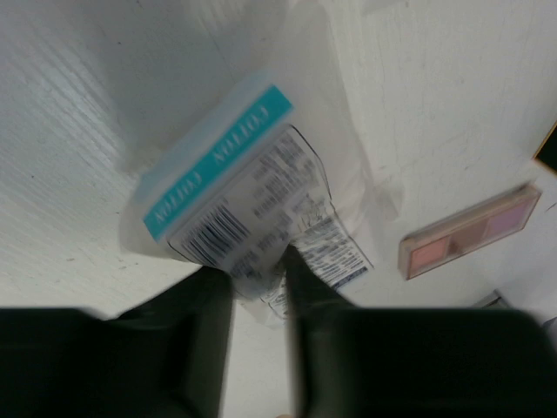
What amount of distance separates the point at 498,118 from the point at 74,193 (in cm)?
21.4

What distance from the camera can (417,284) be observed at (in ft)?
1.020

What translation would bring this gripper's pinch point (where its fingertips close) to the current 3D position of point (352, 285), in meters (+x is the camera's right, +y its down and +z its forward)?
(0.069, 0.040, 0.119)

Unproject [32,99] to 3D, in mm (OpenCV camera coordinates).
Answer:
(-76, -36, 108)

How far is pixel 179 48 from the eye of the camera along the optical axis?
0.111 m

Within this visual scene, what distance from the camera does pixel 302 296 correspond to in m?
0.087

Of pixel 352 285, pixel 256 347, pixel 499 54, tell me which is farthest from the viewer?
pixel 256 347

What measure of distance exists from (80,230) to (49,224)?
1.2cm

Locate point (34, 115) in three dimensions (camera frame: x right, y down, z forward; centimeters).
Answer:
(-7.8, -3.2, 11.1)

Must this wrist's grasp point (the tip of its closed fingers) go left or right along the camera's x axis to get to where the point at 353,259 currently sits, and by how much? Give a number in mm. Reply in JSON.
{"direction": "right", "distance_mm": 43}

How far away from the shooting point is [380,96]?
0.150 metres

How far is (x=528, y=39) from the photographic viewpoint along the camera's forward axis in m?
0.154

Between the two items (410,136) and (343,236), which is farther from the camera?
(410,136)

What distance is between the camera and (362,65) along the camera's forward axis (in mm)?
137

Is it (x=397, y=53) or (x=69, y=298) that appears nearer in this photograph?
(x=397, y=53)

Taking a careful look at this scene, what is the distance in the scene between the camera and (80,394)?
3.8cm

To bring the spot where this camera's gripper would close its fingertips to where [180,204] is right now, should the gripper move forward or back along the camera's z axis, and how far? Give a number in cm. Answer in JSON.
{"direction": "back", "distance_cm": 4.1}

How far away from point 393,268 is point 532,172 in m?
0.117

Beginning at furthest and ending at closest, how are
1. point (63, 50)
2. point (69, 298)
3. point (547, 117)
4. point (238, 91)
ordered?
1. point (547, 117)
2. point (69, 298)
3. point (238, 91)
4. point (63, 50)

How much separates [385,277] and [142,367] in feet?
0.835

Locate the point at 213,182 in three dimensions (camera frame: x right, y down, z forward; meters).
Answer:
(-0.018, -0.009, 0.107)

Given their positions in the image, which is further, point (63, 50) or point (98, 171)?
point (98, 171)

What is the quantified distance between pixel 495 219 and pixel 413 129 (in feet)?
0.446

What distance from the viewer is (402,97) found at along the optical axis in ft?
0.507

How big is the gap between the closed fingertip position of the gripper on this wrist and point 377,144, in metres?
0.080

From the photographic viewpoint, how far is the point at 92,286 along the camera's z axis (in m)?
0.177

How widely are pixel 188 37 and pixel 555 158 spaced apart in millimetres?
229
